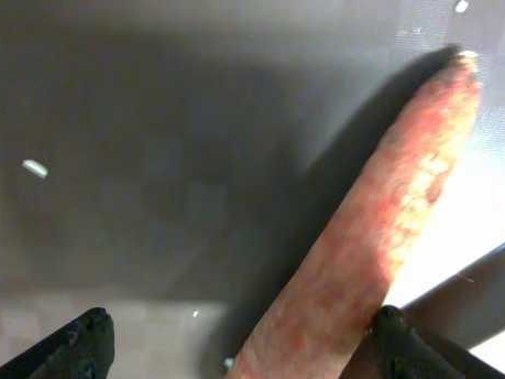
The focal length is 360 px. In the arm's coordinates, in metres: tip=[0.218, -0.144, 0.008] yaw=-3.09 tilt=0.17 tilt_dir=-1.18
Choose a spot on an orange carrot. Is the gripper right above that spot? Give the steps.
Orange carrot: at (306, 336)
Going straight down, the gripper lands at: (240, 289)
Gap right in the image ≈ 0.018 m
Gap up in the image ≈ -0.001 m
Image right, in the arm's axes = (cos(yaw), sin(yaw)) = (cos(-3.09), sin(-3.09)) = (-0.999, -0.052)
Image up, in the arm's axes = (-sin(yaw), cos(yaw)) = (0.052, -0.999)
Move = gap right × image right + gap up × image up = 0.018 × (-0.999, -0.052) + (-0.001) × (0.052, -0.999) = (-0.018, 0.000) m
Goal = tip + move = (0.218, -0.144) + (-0.018, 0.000) = (0.200, -0.144) m
Distance to move = √((-0.018)² + 0.000²) = 0.018 m
Lined up (within 0.02 m)? 0.018 < 0.02, so yes
